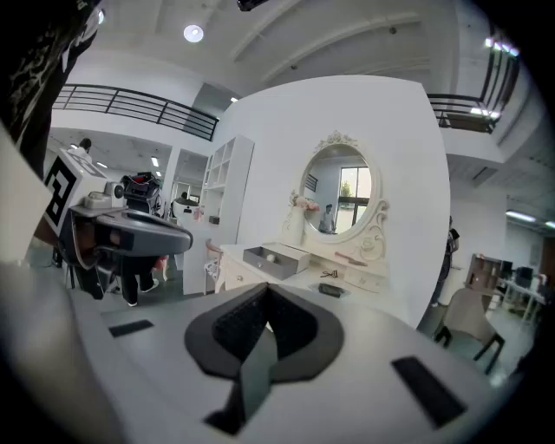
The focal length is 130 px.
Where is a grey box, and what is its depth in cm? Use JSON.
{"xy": [284, 267], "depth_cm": 47.4}
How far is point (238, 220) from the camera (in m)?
1.520
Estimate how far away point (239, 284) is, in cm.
61.5
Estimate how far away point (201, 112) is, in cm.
261.8
